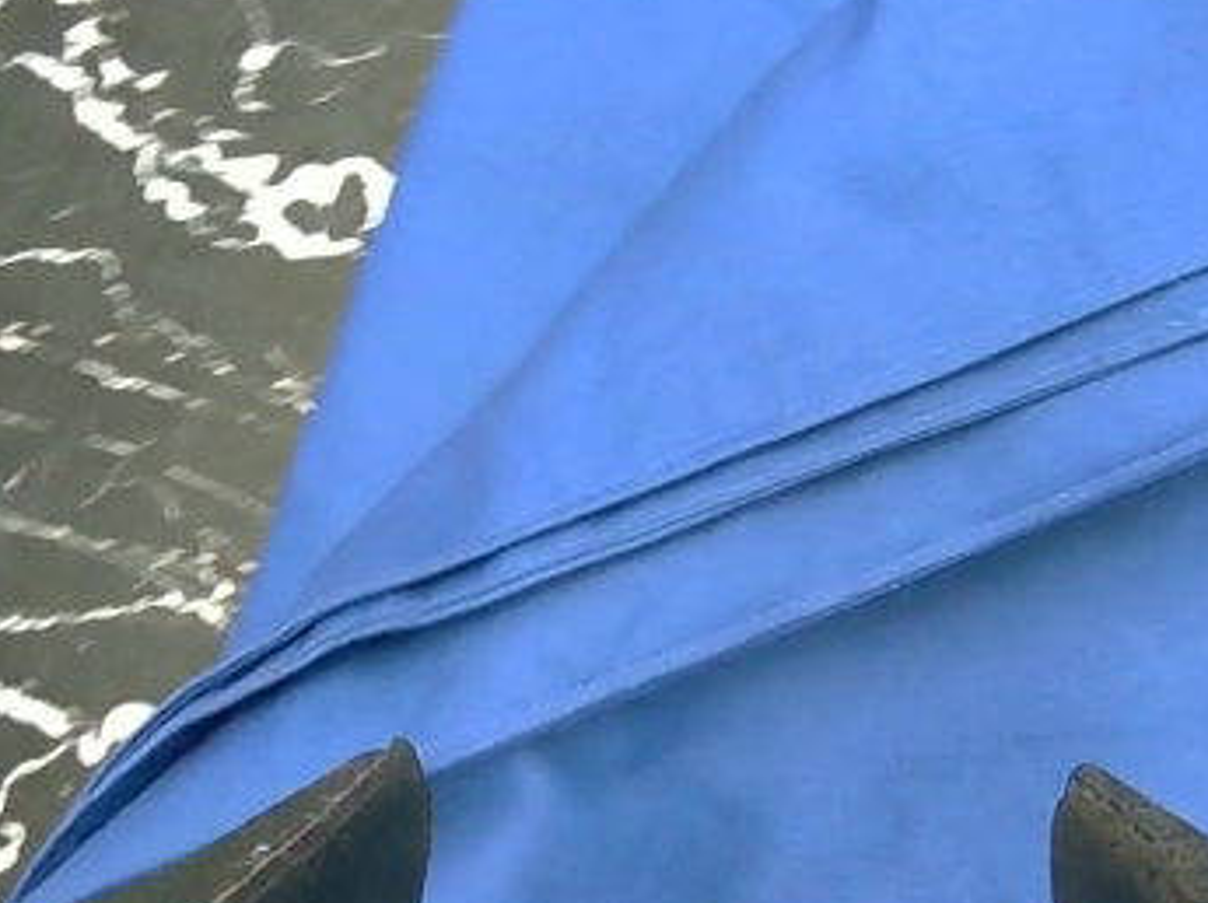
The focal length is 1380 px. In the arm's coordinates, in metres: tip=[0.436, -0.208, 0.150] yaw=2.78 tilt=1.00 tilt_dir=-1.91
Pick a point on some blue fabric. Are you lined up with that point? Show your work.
Blue fabric: pixel (1167, 285)
Spot straight below the gripper: (767, 808)
Offset right in the picture ≈ 0.076 m
Offset up in the picture ≈ 0.098 m
Picture right, in the arm's axes = (cos(yaw), sin(yaw)) = (cos(2.78), sin(2.78)) = (-0.935, 0.354)
Picture up, in the arm's axes = (-sin(yaw), cos(yaw)) = (-0.354, -0.935)
Move = offset right × picture right + offset up × picture up = 0.076 × (-0.935, 0.354) + 0.098 × (-0.354, -0.935) = (-0.106, -0.065) m
New position = tip + move = (0.436, -0.208) + (-0.106, -0.065) = (0.330, -0.273) m
Distance to move = √((-0.106)² + (-0.065)²) = 0.124 m
Lined up (within 0.02 m)? 0.124 ≥ 0.02, so no
